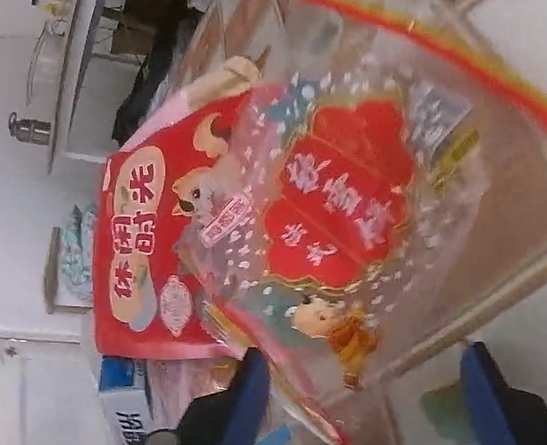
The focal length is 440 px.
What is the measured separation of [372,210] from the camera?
150mm

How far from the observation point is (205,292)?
19.7cm

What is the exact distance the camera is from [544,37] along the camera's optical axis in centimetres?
10.9

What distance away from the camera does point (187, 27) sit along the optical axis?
1.397 metres

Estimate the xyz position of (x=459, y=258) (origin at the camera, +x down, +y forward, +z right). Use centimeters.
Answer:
(1.1, 12.6, 5.6)

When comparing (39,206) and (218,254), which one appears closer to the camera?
(218,254)

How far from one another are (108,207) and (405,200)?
204 mm

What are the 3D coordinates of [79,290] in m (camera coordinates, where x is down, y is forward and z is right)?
(0.254, 1.630, -0.783)

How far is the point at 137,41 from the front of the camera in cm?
180.0

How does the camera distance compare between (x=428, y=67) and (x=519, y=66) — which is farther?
(x=428, y=67)

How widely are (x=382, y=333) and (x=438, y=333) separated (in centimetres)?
2.4

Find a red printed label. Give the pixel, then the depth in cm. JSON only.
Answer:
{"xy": [345, 199], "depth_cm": 15.7}

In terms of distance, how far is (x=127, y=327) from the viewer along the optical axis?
244 millimetres

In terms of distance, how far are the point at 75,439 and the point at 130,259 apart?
1818 mm

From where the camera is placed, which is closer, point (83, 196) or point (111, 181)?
point (111, 181)

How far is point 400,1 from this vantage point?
0.174 metres

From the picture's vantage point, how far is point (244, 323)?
0.171 metres
